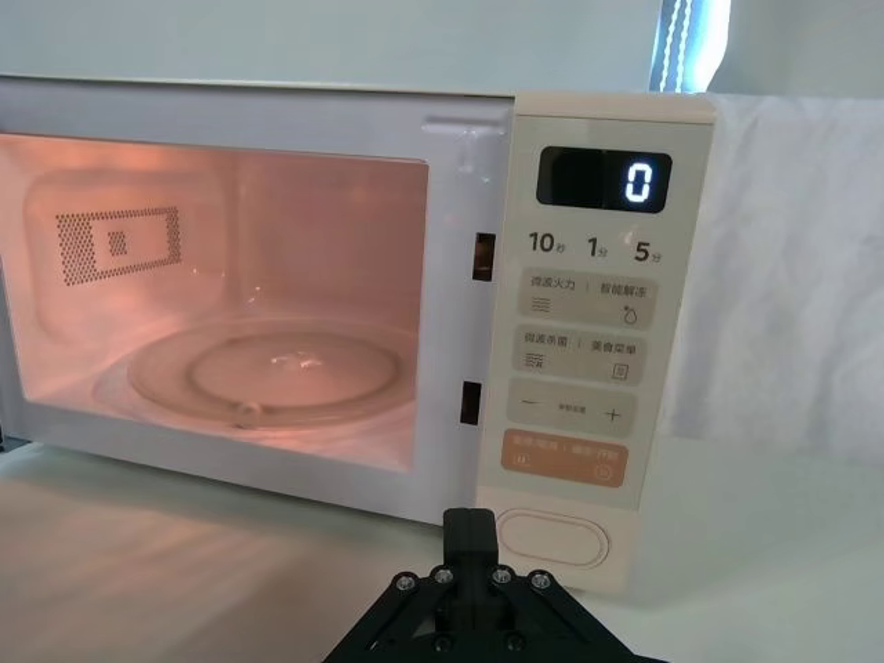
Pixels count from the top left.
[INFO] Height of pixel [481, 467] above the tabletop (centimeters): 8
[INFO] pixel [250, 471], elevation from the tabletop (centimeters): 4
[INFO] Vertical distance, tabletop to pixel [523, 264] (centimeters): 18
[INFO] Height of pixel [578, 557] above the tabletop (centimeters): 3
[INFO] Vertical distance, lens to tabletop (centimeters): 22
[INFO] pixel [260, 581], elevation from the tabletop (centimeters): 0
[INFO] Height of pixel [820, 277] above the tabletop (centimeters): 15
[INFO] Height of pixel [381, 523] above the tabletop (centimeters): 0
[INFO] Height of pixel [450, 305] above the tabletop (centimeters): 16
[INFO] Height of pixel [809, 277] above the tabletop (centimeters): 15
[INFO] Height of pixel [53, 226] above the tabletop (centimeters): 17
